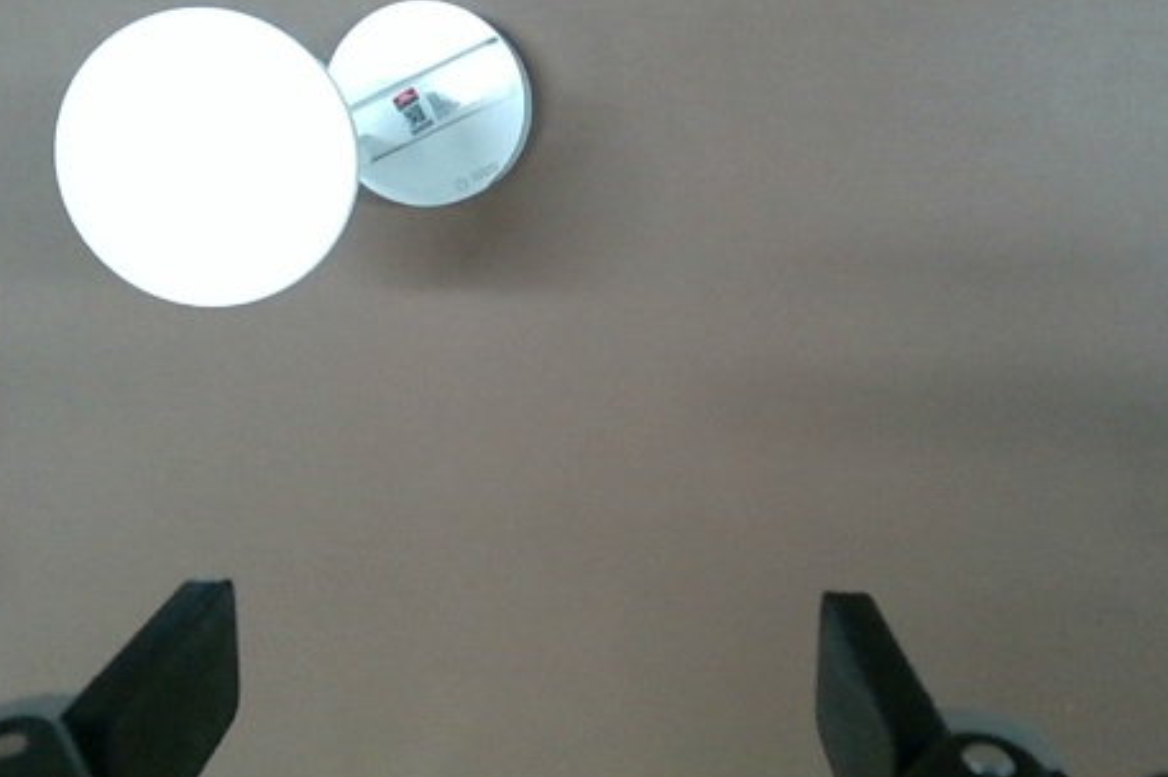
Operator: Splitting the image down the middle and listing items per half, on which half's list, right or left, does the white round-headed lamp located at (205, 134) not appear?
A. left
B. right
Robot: B
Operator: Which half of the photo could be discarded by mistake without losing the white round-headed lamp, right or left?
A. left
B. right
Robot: B
